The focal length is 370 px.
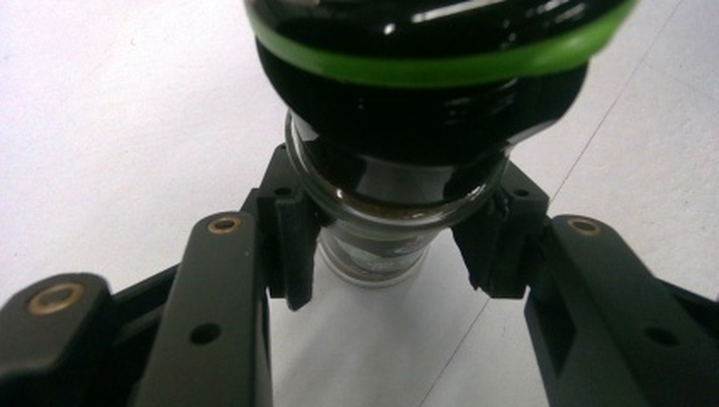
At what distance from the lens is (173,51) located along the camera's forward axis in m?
0.171

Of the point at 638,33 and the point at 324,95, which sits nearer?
the point at 324,95

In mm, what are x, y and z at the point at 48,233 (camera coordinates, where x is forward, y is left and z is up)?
(139, 118, -11)

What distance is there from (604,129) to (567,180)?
3.4cm

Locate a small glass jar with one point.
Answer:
(385,223)

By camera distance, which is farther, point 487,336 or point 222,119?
point 222,119

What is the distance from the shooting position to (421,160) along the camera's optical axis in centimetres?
4.1

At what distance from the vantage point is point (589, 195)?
150 mm

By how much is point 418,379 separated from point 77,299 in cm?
10.8

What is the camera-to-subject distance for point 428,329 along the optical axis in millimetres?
130

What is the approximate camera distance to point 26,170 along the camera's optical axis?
0.148 meters

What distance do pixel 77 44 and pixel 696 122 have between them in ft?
0.940

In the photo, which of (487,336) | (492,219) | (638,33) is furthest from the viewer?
(638,33)

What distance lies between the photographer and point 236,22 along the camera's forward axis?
0.179 m

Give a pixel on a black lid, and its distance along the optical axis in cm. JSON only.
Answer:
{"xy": [424, 94], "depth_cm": 3.6}

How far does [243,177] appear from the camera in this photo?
149 mm

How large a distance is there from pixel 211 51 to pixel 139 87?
3.5 cm

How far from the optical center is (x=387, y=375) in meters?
0.124

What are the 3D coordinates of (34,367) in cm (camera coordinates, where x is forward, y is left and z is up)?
(3.7, 3.3, -1.6)
